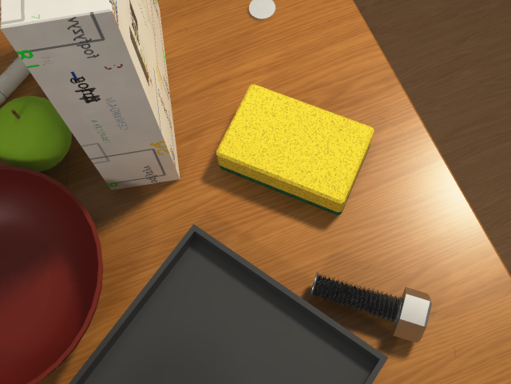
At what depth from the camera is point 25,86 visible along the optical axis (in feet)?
1.812

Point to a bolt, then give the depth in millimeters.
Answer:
(382,306), 446 millimeters

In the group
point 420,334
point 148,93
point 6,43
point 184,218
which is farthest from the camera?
point 6,43

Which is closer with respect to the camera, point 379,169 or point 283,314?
point 283,314

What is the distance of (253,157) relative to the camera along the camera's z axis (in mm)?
485

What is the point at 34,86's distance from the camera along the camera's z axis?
1.810 ft

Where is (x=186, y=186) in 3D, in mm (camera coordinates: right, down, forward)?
(-55, -5, 510)

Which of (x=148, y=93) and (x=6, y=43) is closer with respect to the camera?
(x=148, y=93)

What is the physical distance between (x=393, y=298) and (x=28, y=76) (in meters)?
0.359

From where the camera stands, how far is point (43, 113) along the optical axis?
0.483m

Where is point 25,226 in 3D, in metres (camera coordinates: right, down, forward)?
(-0.179, 0.027, 0.496)

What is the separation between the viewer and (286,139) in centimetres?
48.9

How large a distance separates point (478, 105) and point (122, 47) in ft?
4.384

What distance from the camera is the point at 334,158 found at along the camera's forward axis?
0.482 meters

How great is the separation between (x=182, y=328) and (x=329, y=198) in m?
0.143

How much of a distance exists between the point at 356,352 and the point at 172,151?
20.0 cm

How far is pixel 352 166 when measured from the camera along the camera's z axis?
479 millimetres

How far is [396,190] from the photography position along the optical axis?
0.501 m
